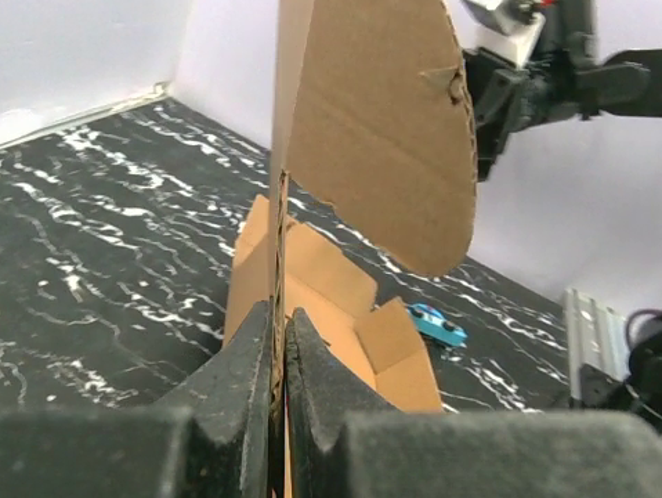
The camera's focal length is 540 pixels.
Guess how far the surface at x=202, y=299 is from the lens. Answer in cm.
52.9 centimetres
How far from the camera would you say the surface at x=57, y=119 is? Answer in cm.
69.7 centimetres
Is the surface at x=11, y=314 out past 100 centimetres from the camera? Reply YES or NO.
NO
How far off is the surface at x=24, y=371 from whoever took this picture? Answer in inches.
15.3 inches
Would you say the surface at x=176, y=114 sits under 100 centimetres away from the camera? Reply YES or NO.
YES
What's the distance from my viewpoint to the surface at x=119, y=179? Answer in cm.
64.3 centimetres
